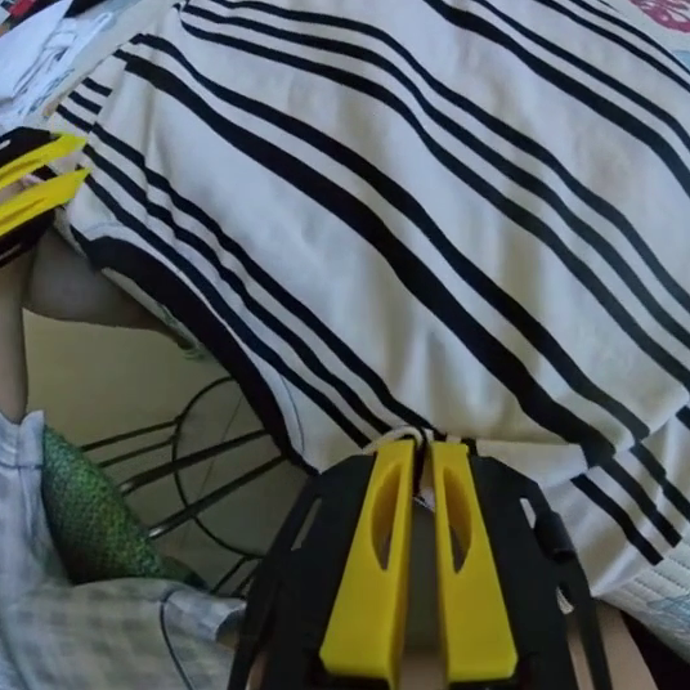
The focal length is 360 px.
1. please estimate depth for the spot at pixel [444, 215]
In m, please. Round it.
around 0.15 metres
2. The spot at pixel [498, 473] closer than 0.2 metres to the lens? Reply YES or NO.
YES
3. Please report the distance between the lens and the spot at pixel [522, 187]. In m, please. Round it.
around 0.14 metres
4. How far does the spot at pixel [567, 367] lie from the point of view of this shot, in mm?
around 132 millimetres
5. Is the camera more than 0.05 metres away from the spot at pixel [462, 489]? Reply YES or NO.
YES
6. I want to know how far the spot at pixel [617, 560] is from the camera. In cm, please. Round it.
around 13 centimetres
